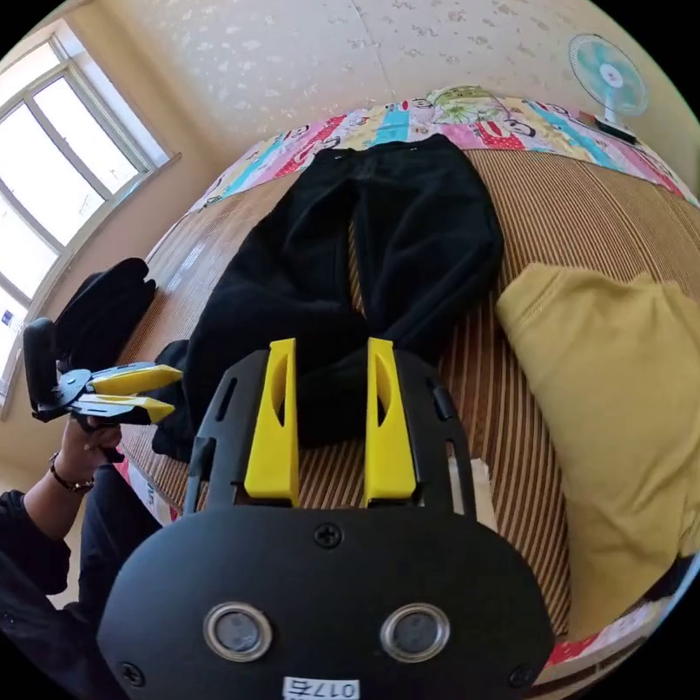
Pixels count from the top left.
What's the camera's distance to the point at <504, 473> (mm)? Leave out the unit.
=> 173
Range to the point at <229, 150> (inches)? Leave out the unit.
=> 49.8
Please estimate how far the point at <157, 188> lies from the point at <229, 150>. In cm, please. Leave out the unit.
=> 58.9
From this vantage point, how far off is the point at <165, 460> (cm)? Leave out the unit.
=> 27.1
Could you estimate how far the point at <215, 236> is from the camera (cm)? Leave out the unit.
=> 60.1
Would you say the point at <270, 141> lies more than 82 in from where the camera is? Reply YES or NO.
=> NO.
